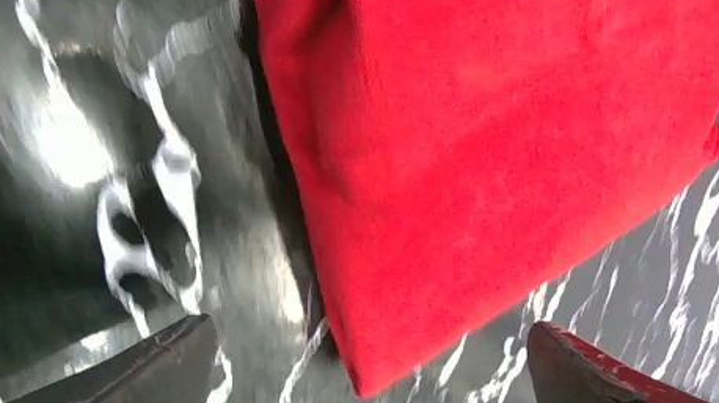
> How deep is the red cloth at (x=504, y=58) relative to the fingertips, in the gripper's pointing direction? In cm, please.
Approximately 8.1cm
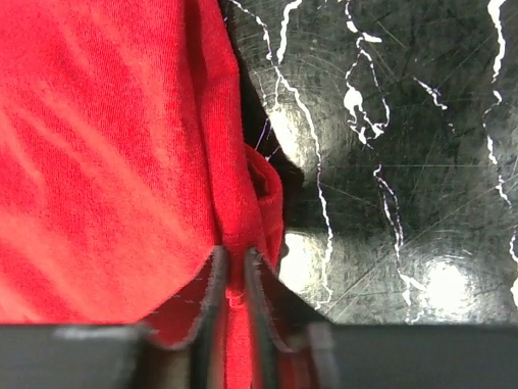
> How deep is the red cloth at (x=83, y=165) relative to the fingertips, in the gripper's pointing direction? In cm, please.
Approximately 3.0cm
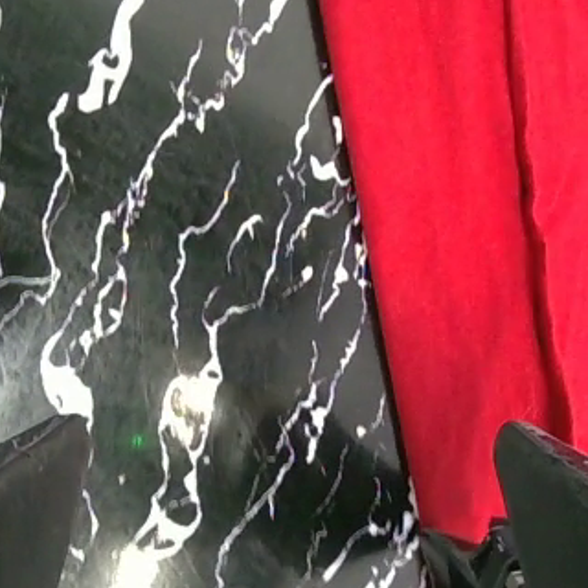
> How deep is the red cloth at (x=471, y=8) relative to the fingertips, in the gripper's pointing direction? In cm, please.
Approximately 27.7cm
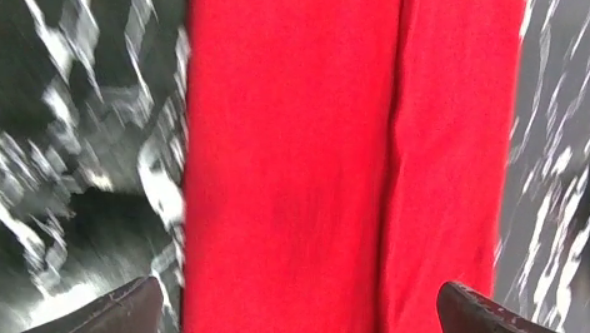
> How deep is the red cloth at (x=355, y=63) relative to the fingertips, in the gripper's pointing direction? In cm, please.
Approximately 15.1cm
